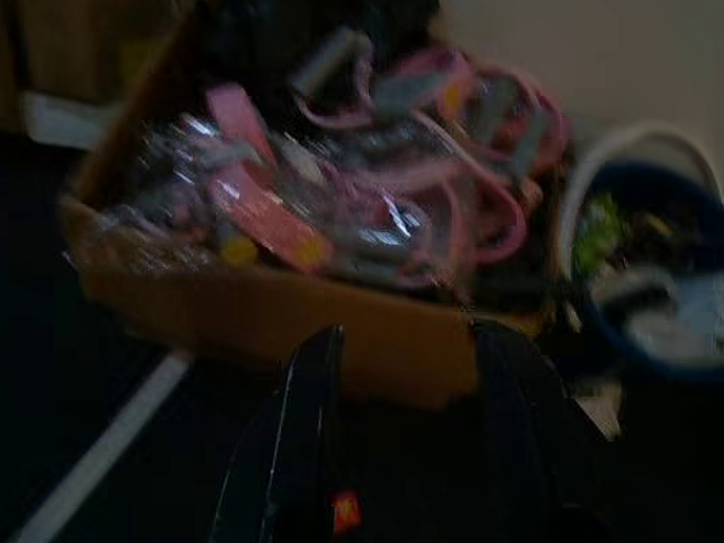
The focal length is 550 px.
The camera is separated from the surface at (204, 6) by 69.6 centimeters.
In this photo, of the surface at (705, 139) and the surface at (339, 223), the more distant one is the surface at (705, 139).
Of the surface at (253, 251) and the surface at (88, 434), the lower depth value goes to the surface at (253, 251).
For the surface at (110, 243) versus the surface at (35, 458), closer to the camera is the surface at (110, 243).
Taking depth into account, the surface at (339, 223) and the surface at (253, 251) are 9.6 centimeters apart.
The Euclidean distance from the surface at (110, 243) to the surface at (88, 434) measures 34.5 centimeters.
